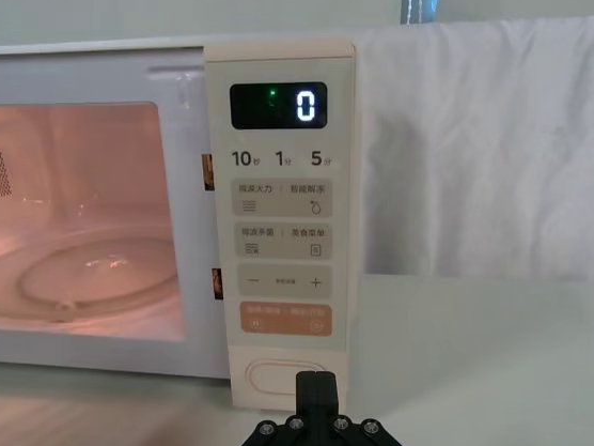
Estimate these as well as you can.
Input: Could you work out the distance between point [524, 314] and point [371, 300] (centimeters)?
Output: 15.9 cm.
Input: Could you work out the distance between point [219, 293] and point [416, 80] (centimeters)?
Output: 40.3 cm.
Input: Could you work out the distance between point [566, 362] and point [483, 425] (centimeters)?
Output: 12.4 cm.
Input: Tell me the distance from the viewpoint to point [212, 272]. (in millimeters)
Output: 269 mm.
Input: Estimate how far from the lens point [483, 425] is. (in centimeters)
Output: 29.5 cm.
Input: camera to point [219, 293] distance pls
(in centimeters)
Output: 27.5 cm.
